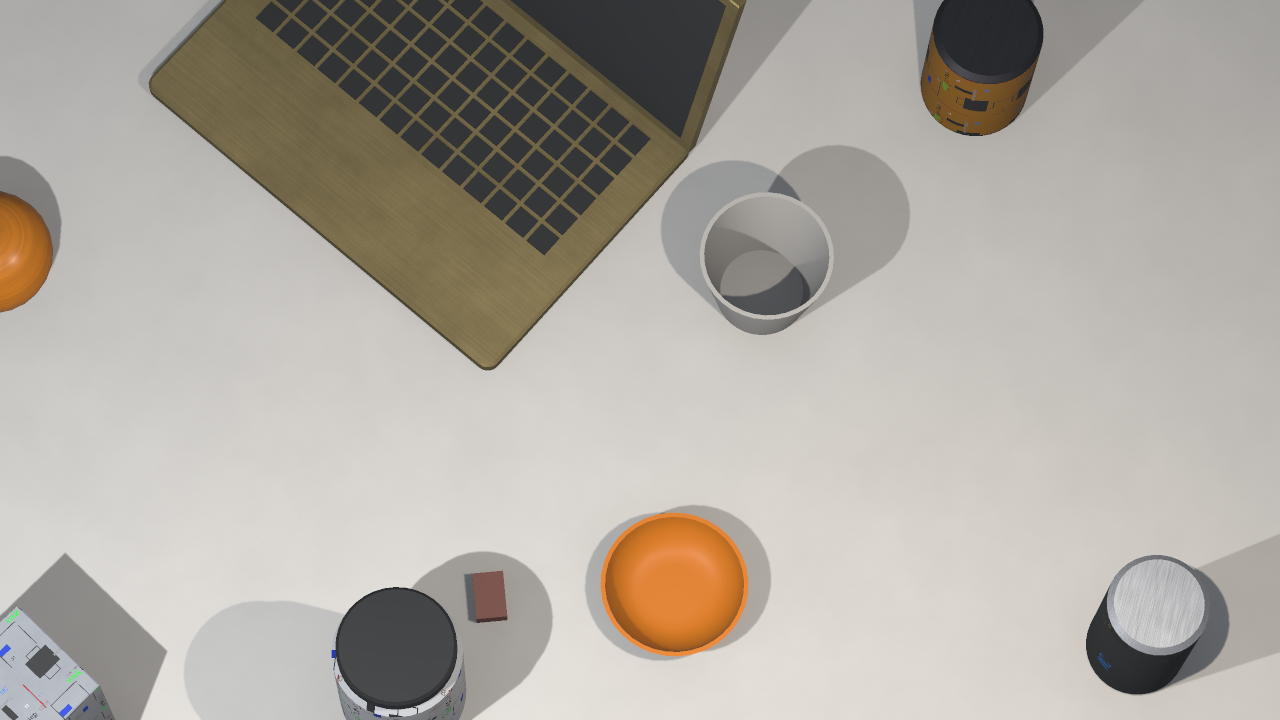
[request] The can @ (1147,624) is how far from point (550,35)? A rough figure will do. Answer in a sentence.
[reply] That's roughly 2 feet.
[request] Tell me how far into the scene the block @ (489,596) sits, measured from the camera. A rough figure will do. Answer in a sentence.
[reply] The camera is 9 feet from the block @ (489,596).
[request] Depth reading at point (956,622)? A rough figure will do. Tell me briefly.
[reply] Somewhere near 9 feet.
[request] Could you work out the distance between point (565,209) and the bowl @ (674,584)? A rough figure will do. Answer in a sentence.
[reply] The distance is about 1 foot.
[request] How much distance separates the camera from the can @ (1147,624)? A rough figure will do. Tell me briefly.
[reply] Somewhere near 9 feet.
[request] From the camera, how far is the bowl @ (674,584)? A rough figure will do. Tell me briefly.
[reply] 9 feet or so.
